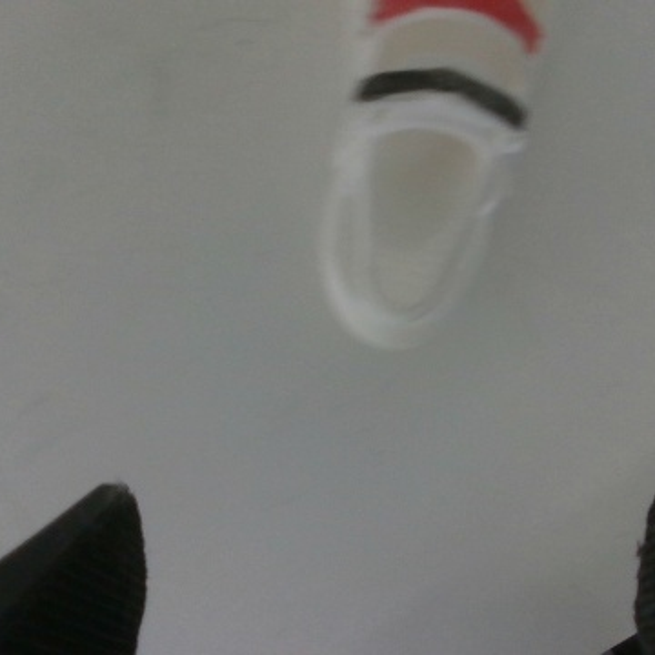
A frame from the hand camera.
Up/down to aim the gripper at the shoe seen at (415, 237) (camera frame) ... up
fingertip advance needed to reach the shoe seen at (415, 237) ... 0.123 m
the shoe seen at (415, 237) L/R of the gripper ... right
